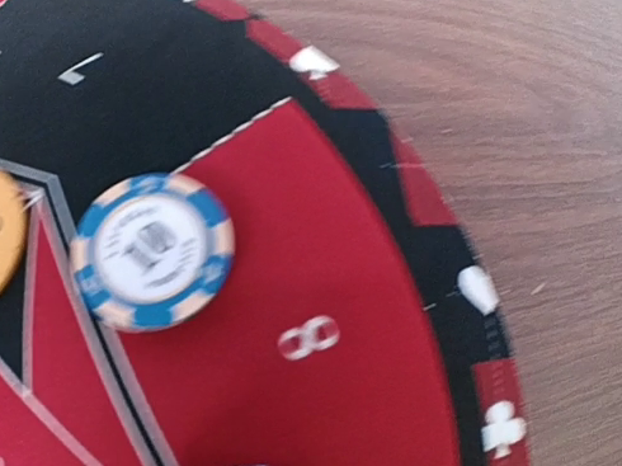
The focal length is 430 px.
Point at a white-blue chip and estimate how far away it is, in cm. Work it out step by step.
Pixel: (154, 241)
Endpoints: (75, 277), (231, 225)
Size in pixels = sqrt((231 - 75)^2 + (277 - 225)^2) = 164 px
Physical size: about 4.1 cm
Distance from the camera = focal length * physical size / size in pixels = 430 * 4.1 / 164 = 10.7 cm
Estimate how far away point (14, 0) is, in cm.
13.8
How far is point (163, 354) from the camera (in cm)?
10.8
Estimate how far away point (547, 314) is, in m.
0.12
